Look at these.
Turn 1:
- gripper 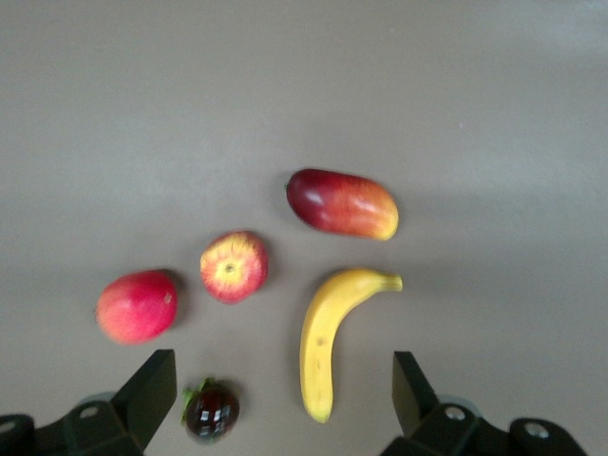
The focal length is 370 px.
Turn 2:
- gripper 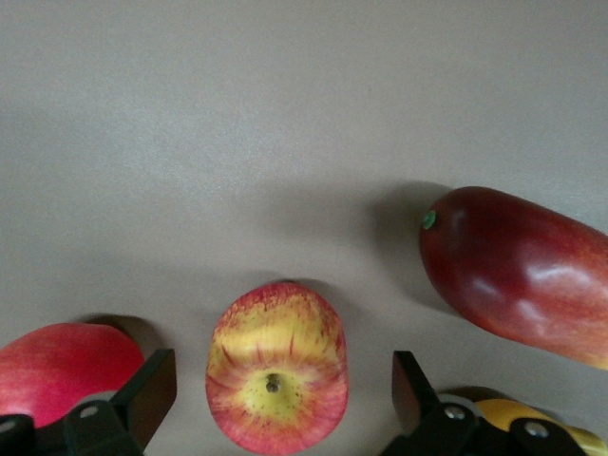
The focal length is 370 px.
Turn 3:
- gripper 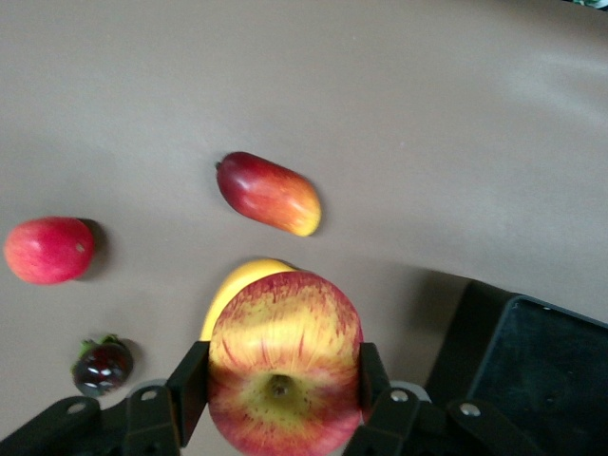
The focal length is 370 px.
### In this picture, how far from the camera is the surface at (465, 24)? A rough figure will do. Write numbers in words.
forty centimetres

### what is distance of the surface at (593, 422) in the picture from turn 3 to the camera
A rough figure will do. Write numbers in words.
forty-five centimetres

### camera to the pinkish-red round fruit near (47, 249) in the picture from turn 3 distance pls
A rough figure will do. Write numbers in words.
thirty-seven centimetres

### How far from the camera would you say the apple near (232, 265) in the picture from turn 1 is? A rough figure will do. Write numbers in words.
thirty-six centimetres

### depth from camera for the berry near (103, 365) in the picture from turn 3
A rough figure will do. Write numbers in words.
forty centimetres

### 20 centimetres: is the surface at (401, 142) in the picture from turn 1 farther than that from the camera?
yes

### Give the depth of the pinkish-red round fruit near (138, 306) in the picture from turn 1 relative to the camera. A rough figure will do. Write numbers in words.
thirty-seven centimetres

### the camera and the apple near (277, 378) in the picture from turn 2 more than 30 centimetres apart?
no

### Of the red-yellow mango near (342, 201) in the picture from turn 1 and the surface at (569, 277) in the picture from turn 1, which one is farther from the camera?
the surface at (569, 277) in the picture from turn 1

